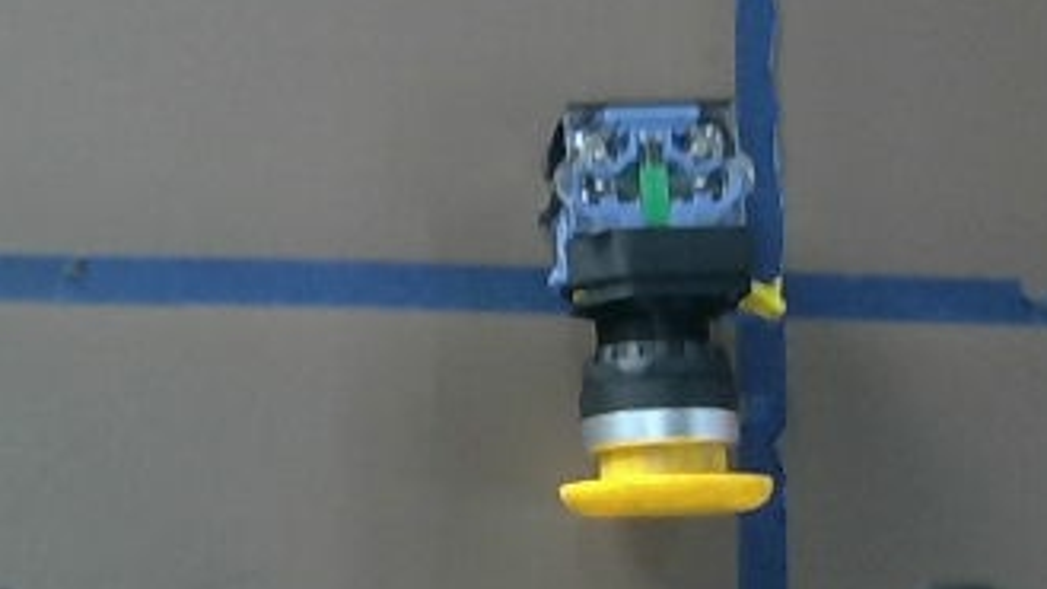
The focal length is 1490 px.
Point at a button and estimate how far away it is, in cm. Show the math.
Location: (663, 307)
Edge pixels: (652, 102), (681, 518)
Span in pixels = sqrt((681 - 652)^2 + (518 - 102)^2) = 417 px
Actual span: about 7.7 cm
Depth = focal length * actual span / span in pixels = 1490 * 7.7 / 417 = 27.5 cm
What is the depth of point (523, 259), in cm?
30.3
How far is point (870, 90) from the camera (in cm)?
31.1
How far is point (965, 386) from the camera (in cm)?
30.1
